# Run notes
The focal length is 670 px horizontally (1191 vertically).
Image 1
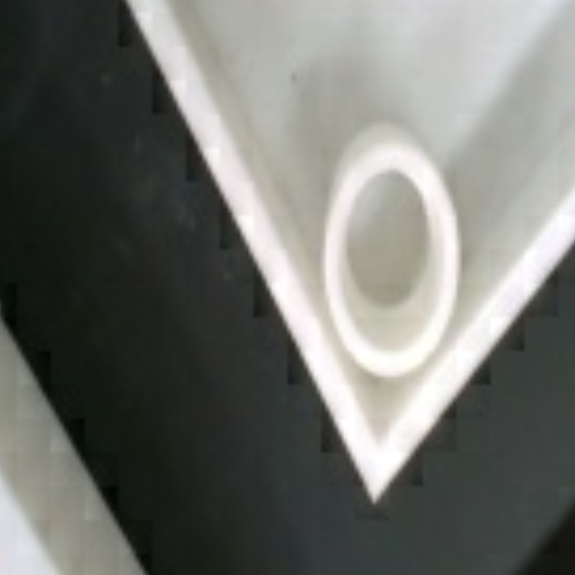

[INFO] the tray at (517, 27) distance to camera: 173 mm
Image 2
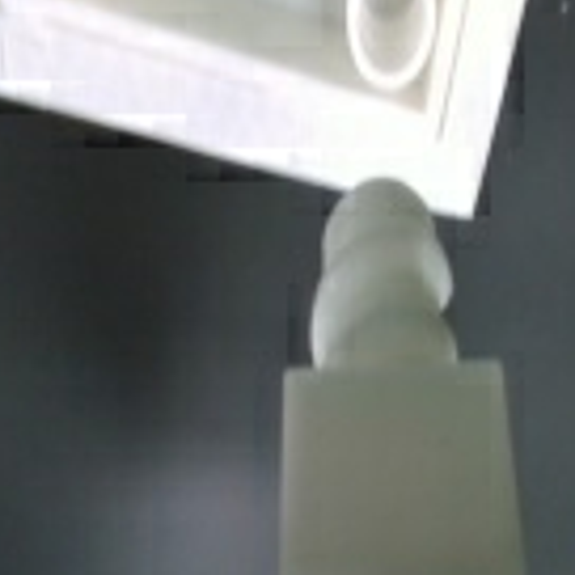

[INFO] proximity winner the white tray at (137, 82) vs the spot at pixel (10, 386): the white tray at (137, 82)
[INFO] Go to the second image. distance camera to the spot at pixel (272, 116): 262 mm
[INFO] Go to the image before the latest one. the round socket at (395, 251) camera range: 181 mm
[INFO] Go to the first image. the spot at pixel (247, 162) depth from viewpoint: 165 mm
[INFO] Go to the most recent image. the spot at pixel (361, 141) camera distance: 265 mm
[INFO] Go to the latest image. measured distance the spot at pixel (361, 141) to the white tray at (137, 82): 86 mm
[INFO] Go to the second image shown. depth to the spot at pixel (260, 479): 388 mm
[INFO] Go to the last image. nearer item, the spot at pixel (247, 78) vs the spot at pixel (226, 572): the spot at pixel (247, 78)
